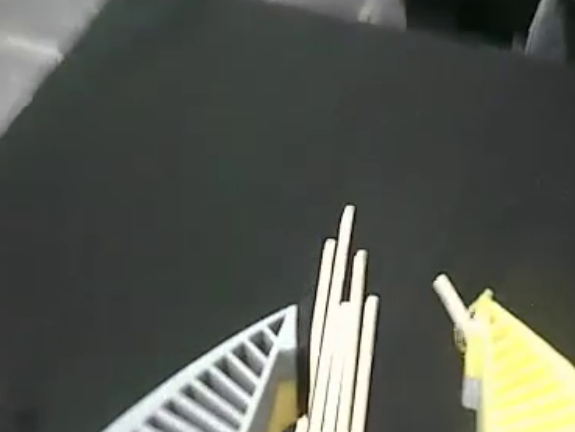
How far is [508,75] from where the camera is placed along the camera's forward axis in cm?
39.5

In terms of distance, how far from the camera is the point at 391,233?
36.9 centimetres

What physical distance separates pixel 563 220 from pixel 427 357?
100 mm

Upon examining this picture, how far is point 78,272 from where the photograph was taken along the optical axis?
395 millimetres

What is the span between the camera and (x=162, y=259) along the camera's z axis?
0.389 meters

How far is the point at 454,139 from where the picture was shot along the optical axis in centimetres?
38.5

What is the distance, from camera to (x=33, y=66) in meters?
1.516

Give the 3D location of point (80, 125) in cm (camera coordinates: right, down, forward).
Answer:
(-12.5, -5.5, 43.9)

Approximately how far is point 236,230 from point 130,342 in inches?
3.10

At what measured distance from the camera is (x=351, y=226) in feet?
1.232

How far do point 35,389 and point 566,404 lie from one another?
32.5cm

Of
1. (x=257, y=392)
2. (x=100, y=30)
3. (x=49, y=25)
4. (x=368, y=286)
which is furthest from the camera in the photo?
(x=49, y=25)

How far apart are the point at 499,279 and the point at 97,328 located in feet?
0.681

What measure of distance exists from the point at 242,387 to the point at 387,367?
241 mm

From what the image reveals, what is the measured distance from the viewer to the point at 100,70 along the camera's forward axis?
17.88 inches

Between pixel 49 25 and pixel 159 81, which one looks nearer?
pixel 159 81

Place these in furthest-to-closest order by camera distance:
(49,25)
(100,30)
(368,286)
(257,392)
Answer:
(49,25) > (100,30) > (368,286) > (257,392)

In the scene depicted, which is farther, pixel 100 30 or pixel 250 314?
pixel 100 30

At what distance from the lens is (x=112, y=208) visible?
16.09 inches

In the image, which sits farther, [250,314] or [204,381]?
[250,314]

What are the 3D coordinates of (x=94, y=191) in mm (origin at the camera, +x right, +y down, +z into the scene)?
(-110, -14, 416)

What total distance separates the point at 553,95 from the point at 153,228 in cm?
23.4

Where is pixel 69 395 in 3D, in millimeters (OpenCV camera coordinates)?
(-108, 89, 365)
